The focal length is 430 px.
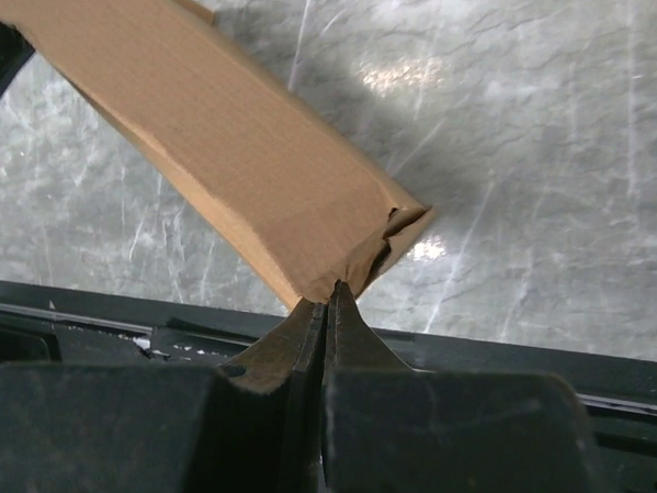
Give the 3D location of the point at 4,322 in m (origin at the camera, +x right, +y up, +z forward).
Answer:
(-0.318, -0.074, 0.434)

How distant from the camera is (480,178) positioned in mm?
214

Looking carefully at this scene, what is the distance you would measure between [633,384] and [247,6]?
0.29m

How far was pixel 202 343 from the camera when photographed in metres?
0.33

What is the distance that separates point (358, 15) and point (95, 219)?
0.842 feet

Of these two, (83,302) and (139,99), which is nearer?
(139,99)

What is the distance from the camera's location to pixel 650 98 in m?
0.18

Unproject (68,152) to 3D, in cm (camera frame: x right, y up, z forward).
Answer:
(-20.6, 7.5, 34.5)

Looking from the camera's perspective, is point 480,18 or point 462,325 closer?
point 480,18

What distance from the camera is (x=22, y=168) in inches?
14.78

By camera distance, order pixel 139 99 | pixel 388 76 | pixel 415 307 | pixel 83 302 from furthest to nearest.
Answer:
1. pixel 83 302
2. pixel 415 307
3. pixel 388 76
4. pixel 139 99

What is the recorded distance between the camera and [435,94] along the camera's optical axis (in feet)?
0.70

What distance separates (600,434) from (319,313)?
18.5 centimetres

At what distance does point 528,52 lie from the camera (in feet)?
0.63

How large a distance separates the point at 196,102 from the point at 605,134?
6.94 inches

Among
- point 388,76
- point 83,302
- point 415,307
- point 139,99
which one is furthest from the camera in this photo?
point 83,302

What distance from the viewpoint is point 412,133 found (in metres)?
0.22

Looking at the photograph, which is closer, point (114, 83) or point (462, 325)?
point (114, 83)

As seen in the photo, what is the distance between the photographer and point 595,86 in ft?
0.60

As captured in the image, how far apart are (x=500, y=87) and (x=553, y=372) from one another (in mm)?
149

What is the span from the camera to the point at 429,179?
22.6 cm

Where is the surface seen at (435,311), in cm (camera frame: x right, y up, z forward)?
(6.0, -3.6, 24.0)

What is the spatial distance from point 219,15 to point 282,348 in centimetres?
24.0
